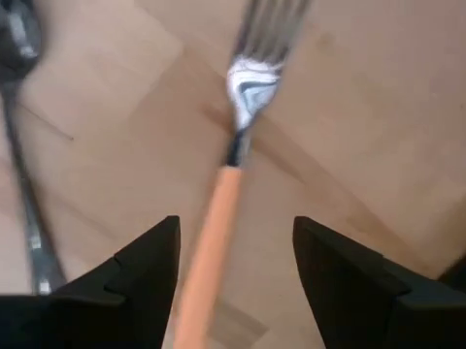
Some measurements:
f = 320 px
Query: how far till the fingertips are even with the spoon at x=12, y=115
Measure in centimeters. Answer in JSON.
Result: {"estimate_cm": 4.1}
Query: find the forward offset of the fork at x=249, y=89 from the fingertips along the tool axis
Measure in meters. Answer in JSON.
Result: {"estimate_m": 0.052}
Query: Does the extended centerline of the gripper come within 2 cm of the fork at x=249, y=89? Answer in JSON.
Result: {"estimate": false}
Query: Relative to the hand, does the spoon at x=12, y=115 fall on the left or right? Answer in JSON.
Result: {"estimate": "left"}
